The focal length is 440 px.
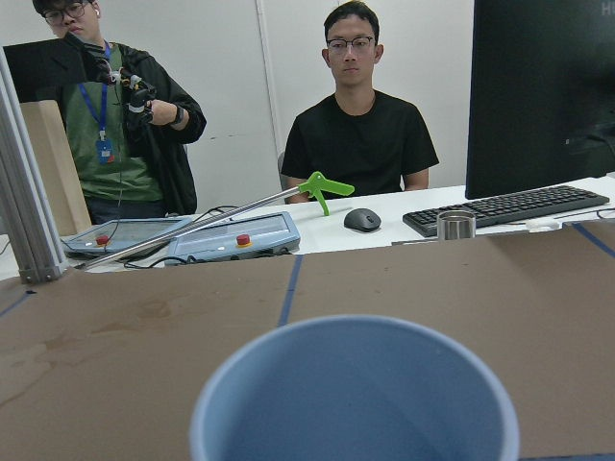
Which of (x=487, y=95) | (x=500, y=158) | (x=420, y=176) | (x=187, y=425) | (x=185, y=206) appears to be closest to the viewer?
(x=187, y=425)

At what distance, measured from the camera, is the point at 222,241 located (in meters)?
1.007

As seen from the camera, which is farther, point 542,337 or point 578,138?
point 578,138

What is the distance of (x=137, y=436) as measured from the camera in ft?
1.134

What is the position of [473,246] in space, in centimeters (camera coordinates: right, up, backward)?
(22.9, -2.4, -61.9)

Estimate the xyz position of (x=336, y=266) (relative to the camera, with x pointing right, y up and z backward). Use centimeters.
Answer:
(3.9, -5.2, -61.5)

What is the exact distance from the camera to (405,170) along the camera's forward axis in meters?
1.530

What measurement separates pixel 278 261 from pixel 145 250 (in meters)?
0.517

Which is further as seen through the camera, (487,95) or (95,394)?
(487,95)

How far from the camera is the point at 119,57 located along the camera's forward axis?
1.667m

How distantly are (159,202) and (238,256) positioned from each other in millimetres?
877

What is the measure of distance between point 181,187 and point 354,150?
2.354 ft

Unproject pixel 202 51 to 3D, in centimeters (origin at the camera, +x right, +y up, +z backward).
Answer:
(-57.8, 96.6, -241.3)

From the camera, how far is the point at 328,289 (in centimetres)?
55.1

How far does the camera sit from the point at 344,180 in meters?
1.530

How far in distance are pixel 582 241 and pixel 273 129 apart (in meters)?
2.097

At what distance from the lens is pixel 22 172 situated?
63.1 cm

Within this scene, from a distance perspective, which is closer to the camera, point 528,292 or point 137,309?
point 528,292

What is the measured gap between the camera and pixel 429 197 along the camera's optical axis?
1241 millimetres

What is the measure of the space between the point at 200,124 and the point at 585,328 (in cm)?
159.1

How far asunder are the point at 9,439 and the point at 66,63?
3.694 feet

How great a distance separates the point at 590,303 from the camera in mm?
446

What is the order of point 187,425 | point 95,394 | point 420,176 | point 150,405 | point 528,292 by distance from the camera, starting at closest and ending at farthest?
point 187,425
point 150,405
point 95,394
point 528,292
point 420,176
